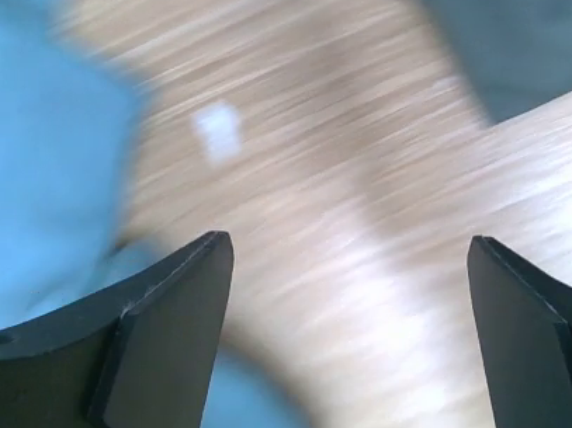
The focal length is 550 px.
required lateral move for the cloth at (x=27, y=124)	Left.
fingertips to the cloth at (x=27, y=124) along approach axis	11.0 cm.
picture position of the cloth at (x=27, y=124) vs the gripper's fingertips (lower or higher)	Higher.
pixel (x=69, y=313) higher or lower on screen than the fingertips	Lower.
